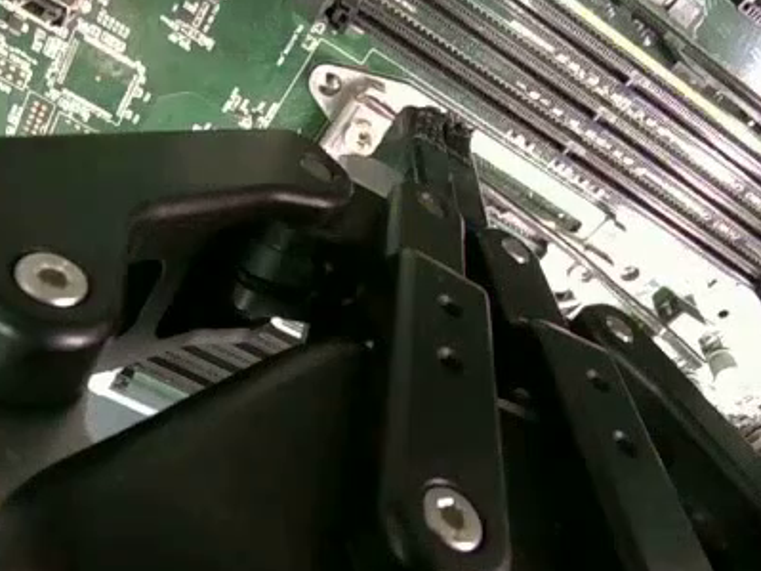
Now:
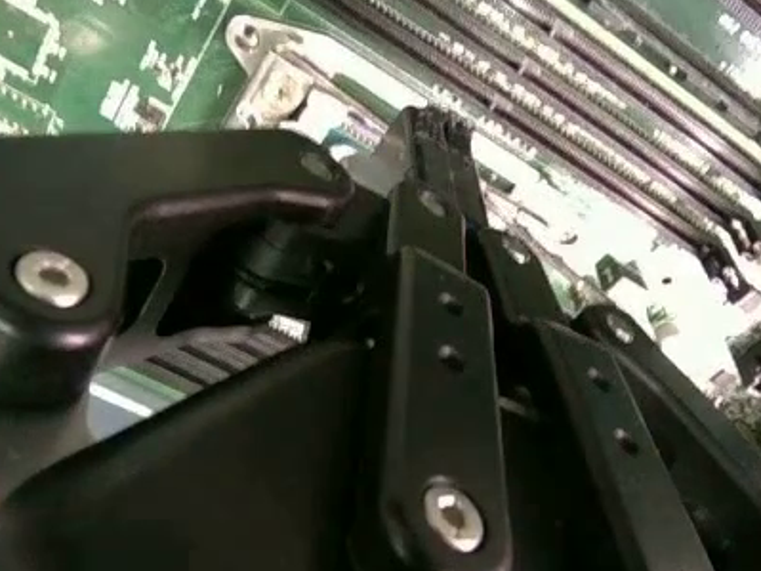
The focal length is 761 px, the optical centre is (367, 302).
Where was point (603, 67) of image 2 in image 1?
[674, 114]
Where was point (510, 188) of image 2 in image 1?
[576, 226]
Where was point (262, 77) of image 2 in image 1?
[343, 122]
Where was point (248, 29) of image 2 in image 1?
[330, 76]
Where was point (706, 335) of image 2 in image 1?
[760, 366]
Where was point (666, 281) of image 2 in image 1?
[723, 314]
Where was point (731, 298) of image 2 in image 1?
out of view
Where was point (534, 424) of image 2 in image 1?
on the gripper
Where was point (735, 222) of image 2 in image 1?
out of view
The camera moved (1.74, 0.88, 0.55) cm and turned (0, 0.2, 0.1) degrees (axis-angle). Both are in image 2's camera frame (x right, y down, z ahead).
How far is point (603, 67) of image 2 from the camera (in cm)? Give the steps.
Match in image 1: (674, 114)
Lens distortion: small
With the camera's turn undone = (674, 114) rotated by (0, -0.2, -0.1) degrees = (671, 114)
Disparity in x = 671 − 603 = 68 px
Pixels from centre = 671 − 367 = 304 px
Depth = (focal length × move right − pixels from centre × move ahead) ÷ disparity = (761 × 1.74 − 304 × 0.55) ÷ 68 = (1324.14 − 167.2) ÷ 68 = 1156.94 ÷ 68 = 17.0 cm
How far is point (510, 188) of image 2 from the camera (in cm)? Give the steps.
Match in image 1: (576, 226)
Lens distortion: small
With the camera's turn undone = (576, 226) rotated by (0, -0.2, -0.1) degrees = (573, 226)
Disparity in x = 573 − 510 = 63 px
Pixels from centre = 573 − 367 = 206 px
Depth = (focal length × move right − pixels from centre × move ahead) ÷ disparity = (761 × 1.74 − 206 × 0.55) ÷ 63 = (1324.14 − 113.3) ÷ 63 = 1210.84 ÷ 63 = 19.2 cm
